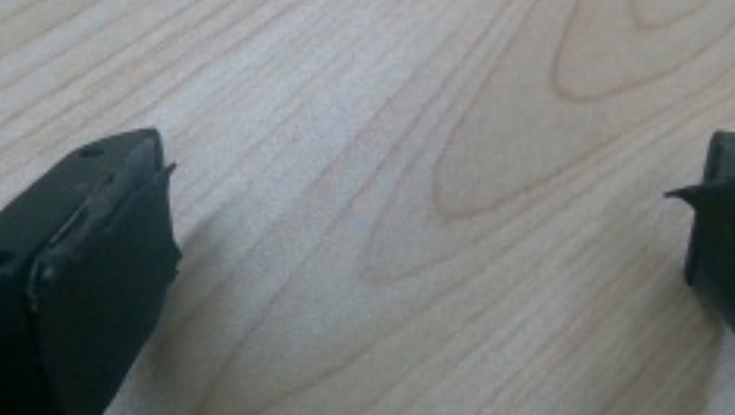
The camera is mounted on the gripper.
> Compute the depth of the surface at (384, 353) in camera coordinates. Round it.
It's 4 in away.
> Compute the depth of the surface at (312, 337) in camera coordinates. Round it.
It's 4 in away.
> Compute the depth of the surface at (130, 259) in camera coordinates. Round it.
It's 3 in away.
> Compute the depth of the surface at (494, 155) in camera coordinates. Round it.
It's 4 in away.
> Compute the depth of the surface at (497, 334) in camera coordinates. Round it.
It's 4 in away.
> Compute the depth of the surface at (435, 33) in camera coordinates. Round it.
It's 5 in away.
